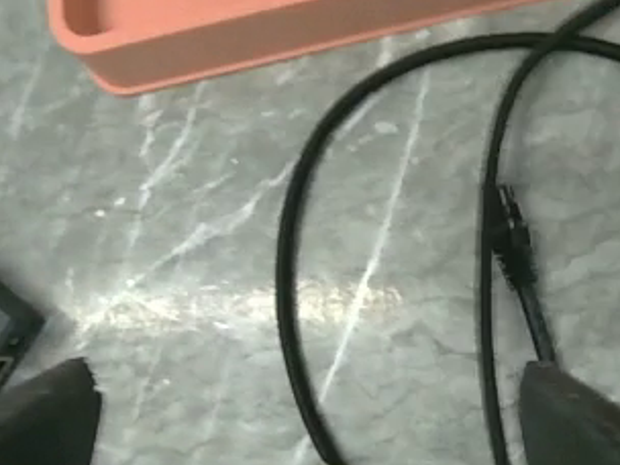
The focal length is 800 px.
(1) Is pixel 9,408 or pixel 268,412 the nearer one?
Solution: Pixel 9,408.
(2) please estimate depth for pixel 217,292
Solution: 338 mm.
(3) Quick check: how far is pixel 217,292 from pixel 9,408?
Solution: 223 mm.
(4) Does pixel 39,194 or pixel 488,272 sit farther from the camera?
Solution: Pixel 39,194.
